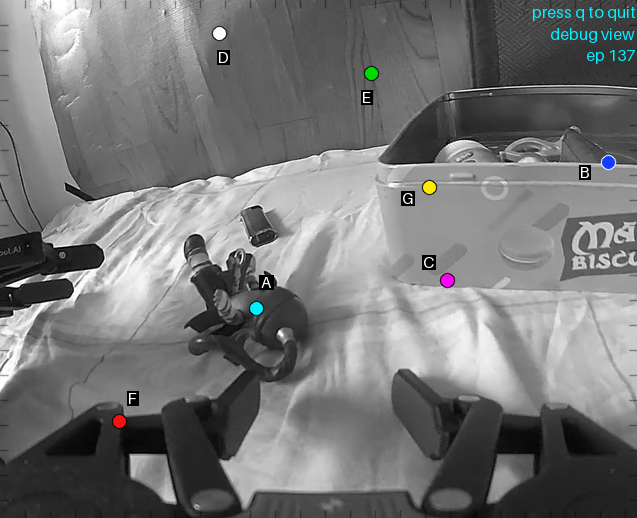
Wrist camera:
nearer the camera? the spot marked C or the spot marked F spot marked F
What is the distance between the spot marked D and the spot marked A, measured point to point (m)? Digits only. 0.464
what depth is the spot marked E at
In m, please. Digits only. 0.491
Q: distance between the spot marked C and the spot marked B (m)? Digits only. 0.138
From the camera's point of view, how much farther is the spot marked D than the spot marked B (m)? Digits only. 0.281
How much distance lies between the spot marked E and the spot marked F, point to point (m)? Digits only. 0.515
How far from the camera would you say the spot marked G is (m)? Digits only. 0.190
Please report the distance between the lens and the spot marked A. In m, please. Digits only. 0.188
